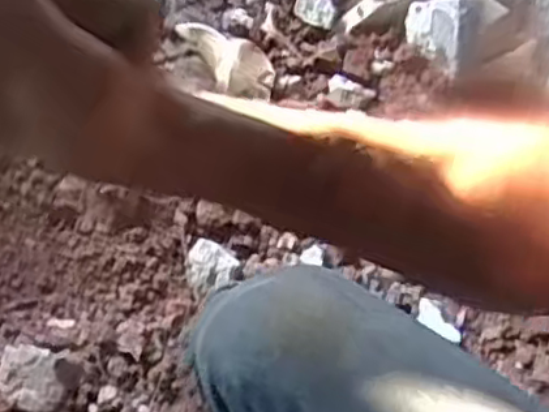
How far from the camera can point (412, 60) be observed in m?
1.001

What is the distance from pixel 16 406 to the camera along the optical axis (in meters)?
0.715

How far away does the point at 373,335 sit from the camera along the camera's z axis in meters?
0.439

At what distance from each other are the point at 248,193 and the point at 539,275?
0.467 ft

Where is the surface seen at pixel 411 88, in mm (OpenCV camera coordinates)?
(163, -141, 977)

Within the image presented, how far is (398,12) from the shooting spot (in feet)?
3.360

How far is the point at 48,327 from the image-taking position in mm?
786

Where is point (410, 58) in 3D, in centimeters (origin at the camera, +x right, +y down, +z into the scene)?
(16.7, -18.2, 100.4)

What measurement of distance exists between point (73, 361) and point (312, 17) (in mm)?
523

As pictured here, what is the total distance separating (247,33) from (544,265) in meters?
0.686

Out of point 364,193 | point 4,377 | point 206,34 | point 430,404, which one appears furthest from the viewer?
point 206,34

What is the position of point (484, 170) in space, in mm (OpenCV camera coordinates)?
(262, -45, 1020)

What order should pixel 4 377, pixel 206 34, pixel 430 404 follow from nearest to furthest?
pixel 430 404
pixel 4 377
pixel 206 34

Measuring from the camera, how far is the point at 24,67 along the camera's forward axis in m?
0.226

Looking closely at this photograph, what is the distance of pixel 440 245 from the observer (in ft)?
1.150

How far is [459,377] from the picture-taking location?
44.2cm

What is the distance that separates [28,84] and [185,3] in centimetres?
79.7

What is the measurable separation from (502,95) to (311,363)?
0.720 m

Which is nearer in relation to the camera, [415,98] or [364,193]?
[364,193]

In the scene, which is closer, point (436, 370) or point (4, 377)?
point (436, 370)

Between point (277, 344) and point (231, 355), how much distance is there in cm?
2.7

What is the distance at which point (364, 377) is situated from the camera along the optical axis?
42.0 cm

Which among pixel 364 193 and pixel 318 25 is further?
pixel 318 25
